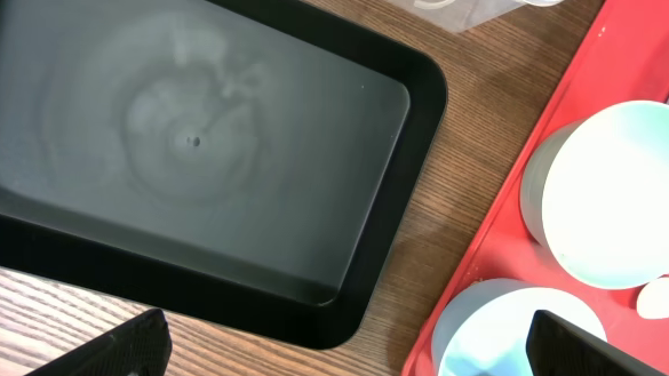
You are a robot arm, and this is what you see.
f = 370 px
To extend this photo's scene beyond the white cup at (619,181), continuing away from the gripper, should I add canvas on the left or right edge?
right
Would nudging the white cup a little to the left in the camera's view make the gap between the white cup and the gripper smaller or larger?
smaller
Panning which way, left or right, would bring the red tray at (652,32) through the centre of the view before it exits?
right
